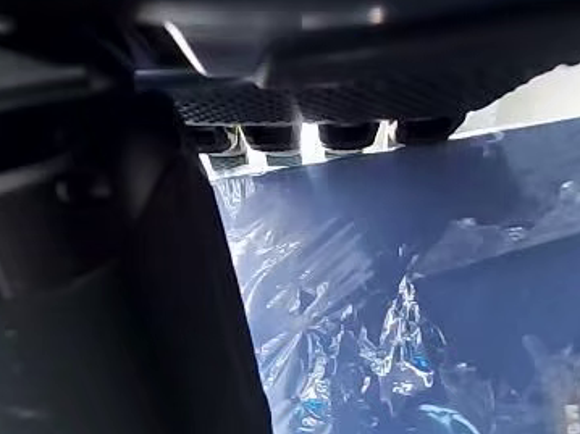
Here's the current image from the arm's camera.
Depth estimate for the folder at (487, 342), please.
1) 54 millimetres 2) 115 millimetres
2) 115 millimetres

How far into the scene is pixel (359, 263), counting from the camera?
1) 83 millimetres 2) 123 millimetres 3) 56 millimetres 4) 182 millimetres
2) 123 millimetres

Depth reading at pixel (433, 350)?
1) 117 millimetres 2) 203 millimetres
1) 117 millimetres

